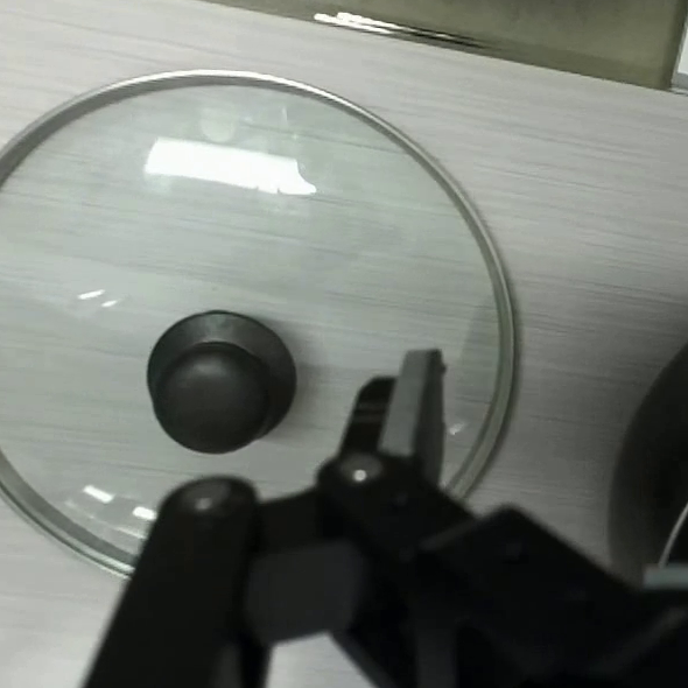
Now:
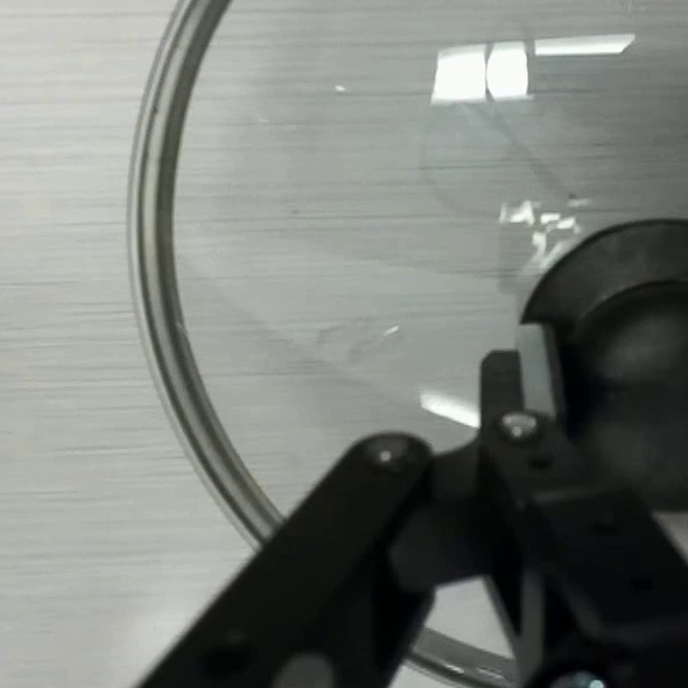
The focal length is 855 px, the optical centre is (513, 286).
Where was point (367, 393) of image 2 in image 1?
hidden
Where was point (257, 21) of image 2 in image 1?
[207, 61]
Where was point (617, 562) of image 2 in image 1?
on the gripper
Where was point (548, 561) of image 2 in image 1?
on the gripper
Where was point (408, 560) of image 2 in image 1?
on the gripper
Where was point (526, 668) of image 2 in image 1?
on the gripper
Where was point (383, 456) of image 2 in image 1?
on the gripper
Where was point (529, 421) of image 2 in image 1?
on the gripper
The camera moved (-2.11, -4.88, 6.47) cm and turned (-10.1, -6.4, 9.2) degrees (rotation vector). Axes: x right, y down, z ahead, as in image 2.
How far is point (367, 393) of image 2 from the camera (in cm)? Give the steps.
Same point in image 1: hidden, so can't triangulate
Depth by eye ≈ 33.9 cm
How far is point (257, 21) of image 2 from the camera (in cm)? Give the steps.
Same point in image 1: (207, 61)
Lens distortion: small
Without the rotation = (207, 61) rotated by (10.1, 6.4, -9.2) degrees = (252, -51)
Shift in y = -51 - 21 = -72 px
Pixels from centre = -51 - 286 = -337 px
Depth = (focal length * move down - pixels from centre * move ahead) / shift = (855 * (-4.88) - (-337) * 6.47) / (-72) = (-4172.4 - (-2180.39)) / (-72) = -1992.01 / (-72) = 27.7 cm
